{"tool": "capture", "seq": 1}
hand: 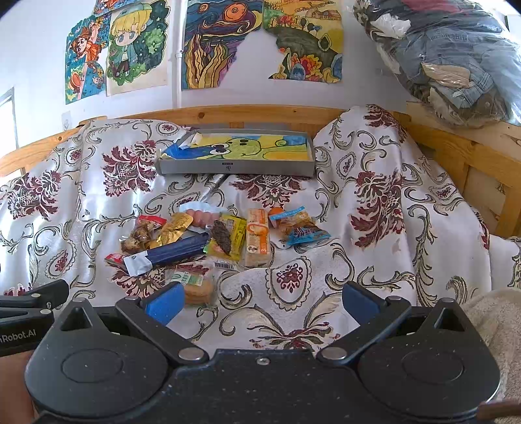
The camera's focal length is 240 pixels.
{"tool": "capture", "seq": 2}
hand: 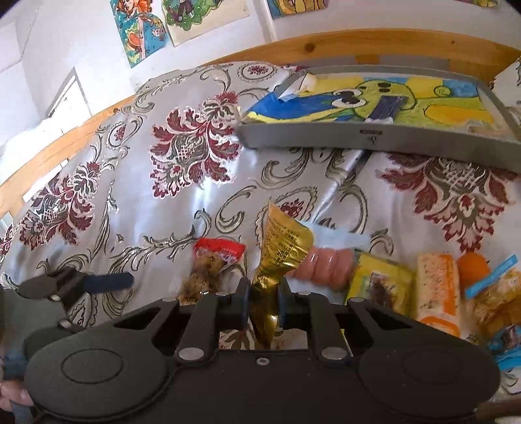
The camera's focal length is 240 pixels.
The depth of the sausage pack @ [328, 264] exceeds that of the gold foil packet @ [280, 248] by 7.1 cm.
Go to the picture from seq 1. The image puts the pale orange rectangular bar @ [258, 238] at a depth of 35.6 cm.
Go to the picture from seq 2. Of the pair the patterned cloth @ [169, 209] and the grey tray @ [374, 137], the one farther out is the patterned cloth.
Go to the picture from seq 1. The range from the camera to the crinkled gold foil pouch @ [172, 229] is 39.9 cm.
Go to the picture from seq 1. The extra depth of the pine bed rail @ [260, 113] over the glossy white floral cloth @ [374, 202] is 30.0 cm.
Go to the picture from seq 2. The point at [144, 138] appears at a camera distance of 32.5 cm.
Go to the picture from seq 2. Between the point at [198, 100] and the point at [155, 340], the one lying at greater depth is the point at [198, 100].
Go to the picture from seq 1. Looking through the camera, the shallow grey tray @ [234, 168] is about 50.6 cm away.
